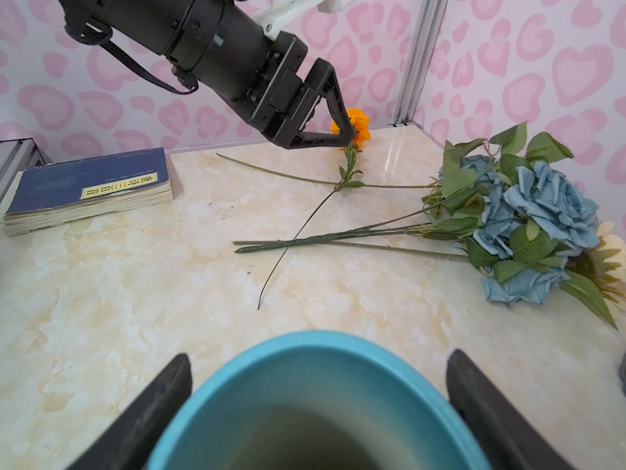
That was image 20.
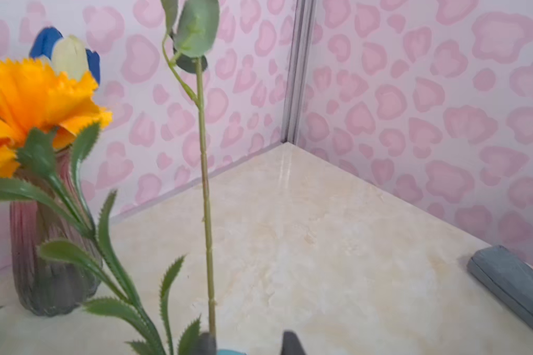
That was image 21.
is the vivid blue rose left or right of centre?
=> left
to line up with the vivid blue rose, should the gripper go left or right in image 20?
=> right
